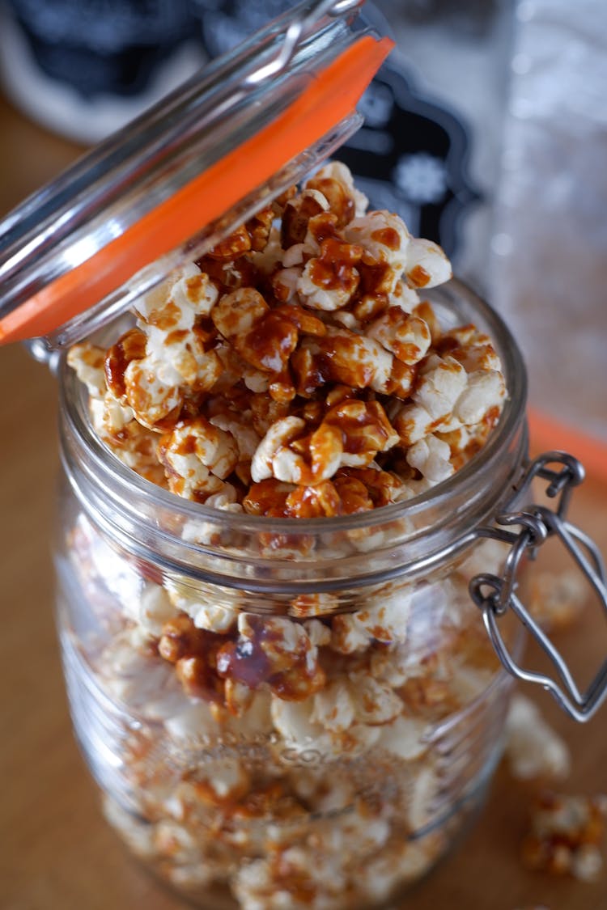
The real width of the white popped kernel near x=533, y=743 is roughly 13mm.
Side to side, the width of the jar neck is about 79mm.
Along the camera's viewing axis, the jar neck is 290mm out.
